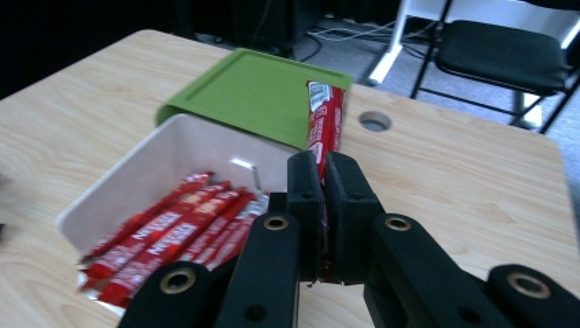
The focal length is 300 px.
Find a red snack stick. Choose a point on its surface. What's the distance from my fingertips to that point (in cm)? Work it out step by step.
Where the fingertips would meet: pixel (313, 181), depth ~ 11.2 cm
Red snack stick: pixel (157, 256), depth ~ 22.0 cm
Ahead = object depth - fingertip depth = 22.0 - 11.2 = 10.8 cm
Right of the fingertips ~ -10.6 cm
Down from the fingertips ~ 6.2 cm
Straight-line distance = sqrt(ahead**2 + right**2 + down**2) = sqrt(10.8**2 + (-10.6)**2 + 6.2**2) = 16.4 cm
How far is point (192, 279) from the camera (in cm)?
5.8
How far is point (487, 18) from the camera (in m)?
1.435
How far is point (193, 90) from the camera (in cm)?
27.6
